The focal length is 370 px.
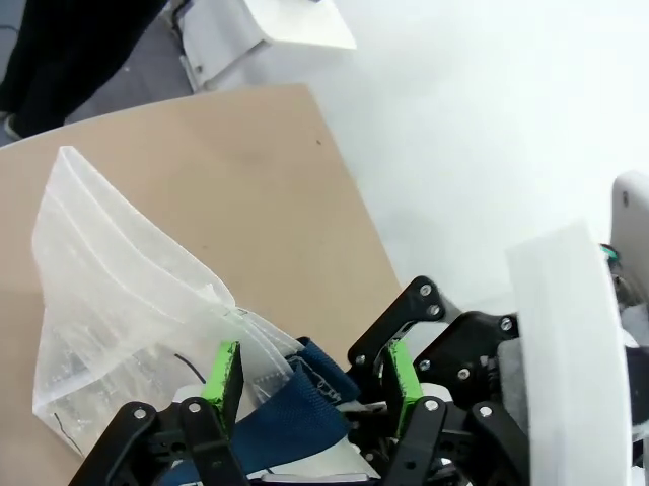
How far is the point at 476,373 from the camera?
14.4 centimetres

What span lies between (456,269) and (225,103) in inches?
48.44

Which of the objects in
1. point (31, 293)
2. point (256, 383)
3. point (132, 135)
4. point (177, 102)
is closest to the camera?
point (256, 383)

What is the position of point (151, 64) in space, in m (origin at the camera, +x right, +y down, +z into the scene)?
(-0.960, -1.054, 1.584)

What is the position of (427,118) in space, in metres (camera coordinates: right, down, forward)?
(0.372, -0.564, 1.329)

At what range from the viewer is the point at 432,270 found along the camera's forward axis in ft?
5.152

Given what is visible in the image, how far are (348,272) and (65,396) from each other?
22.18 inches

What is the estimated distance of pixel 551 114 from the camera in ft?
3.635

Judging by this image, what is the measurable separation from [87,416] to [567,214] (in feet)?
4.992

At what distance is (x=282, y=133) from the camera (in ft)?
2.207

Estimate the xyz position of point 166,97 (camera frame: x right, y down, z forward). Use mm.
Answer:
(-858, -854, 1633)

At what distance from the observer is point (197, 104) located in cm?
50.5

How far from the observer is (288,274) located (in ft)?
1.920

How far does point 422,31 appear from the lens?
46.79 inches

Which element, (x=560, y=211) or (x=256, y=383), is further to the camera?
(x=560, y=211)

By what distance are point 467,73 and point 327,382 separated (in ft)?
4.528

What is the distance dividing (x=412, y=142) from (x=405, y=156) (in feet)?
0.218

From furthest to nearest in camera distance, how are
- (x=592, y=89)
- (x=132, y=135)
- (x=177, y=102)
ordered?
(x=592, y=89)
(x=177, y=102)
(x=132, y=135)

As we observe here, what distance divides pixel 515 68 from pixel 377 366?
4.502 feet

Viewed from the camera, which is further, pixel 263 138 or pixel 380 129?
pixel 380 129

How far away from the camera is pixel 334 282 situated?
68.6 cm

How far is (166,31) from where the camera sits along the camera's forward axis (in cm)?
171.1

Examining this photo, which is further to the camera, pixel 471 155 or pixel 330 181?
pixel 471 155
